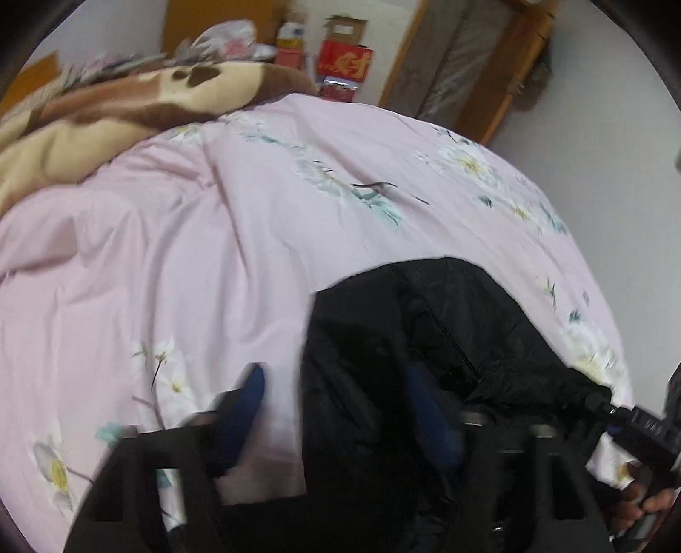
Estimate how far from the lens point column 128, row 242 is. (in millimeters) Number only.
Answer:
197
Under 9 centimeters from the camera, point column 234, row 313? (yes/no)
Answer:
no
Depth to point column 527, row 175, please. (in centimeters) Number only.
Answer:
134.8
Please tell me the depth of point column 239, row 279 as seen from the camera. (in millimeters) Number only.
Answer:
226
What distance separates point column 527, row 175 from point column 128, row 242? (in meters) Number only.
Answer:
2.092
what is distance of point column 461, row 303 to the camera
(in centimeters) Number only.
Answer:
22.0
